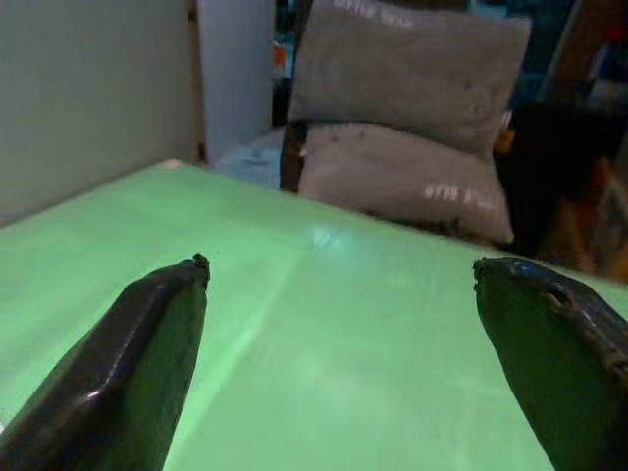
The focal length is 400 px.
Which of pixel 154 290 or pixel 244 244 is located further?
pixel 244 244

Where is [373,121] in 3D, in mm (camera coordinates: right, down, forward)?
(129, -235, 842)

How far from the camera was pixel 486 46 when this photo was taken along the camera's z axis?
0.810 m

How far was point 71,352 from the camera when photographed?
6.4cm

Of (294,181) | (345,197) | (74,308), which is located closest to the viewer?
(74,308)

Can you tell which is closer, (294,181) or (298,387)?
(298,387)

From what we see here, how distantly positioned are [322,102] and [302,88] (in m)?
0.050

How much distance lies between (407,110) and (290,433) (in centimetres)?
70.9

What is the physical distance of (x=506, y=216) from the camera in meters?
0.799

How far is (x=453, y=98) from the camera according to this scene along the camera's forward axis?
0.814 metres

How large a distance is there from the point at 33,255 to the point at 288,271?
0.821ft

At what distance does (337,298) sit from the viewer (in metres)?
0.390

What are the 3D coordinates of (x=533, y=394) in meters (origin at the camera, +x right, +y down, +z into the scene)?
(0.045, 0.032, 0.081)

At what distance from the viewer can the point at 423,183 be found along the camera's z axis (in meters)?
0.795

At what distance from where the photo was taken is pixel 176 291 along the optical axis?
0.259 feet

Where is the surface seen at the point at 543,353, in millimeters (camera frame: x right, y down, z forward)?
(44, 23, 76)

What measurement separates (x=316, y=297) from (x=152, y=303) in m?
0.322

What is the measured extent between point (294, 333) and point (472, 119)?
26.30 inches

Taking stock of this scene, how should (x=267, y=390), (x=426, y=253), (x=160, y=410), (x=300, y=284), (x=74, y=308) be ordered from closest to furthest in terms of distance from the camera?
(x=160, y=410) < (x=267, y=390) < (x=74, y=308) < (x=300, y=284) < (x=426, y=253)

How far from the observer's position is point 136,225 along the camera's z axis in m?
0.460

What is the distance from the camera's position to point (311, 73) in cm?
82.6

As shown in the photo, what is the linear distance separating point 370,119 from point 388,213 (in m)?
0.207

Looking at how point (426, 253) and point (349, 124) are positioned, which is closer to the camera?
point (426, 253)
